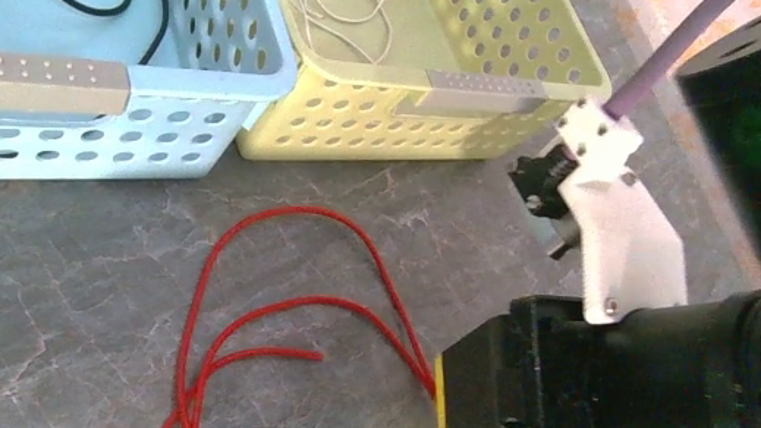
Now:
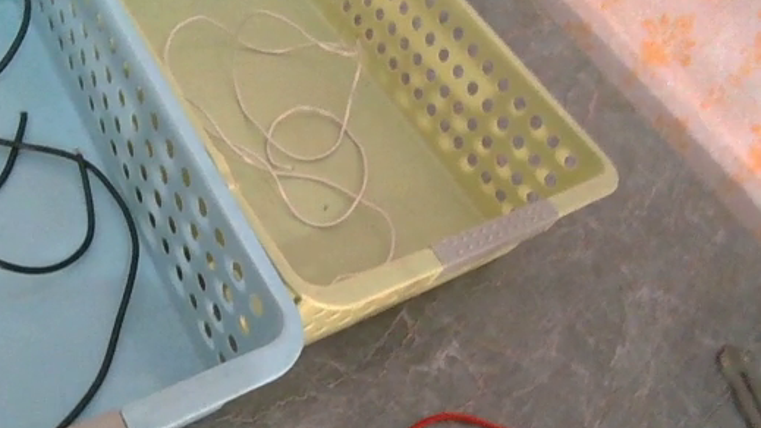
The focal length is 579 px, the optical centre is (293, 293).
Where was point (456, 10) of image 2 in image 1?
out of view
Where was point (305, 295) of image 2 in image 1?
[307, 58]
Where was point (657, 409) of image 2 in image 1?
hidden
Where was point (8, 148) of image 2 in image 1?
out of view
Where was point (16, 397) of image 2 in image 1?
hidden
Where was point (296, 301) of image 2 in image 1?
[299, 64]
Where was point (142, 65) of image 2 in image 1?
out of view
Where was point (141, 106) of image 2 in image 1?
out of view
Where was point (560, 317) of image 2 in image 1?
[527, 228]
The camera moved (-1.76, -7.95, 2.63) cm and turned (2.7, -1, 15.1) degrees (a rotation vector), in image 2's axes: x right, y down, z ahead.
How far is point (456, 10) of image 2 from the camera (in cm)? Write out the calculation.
Match in image 1: out of view, so can't triangulate
Depth ≈ 34.1 cm
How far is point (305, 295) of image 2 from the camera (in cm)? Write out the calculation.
Match in image 1: (307, 58)
Lens distortion: small
With the camera's turn undone = (307, 58) rotated by (-2.7, 1, -15.1) degrees = (260, 92)
Disparity in y = 92 - 295 = -203 px
Pixels from centre = 92 - 293 = -201 px
Depth = (focal length * move down - pixels from centre * move ahead) / disparity = (579 * (-7.95) - (-201) * 2.63) / (-203) = (-4603.05 - (-528.63)) / (-203) = -4074.42 / (-203) = 20.1 cm
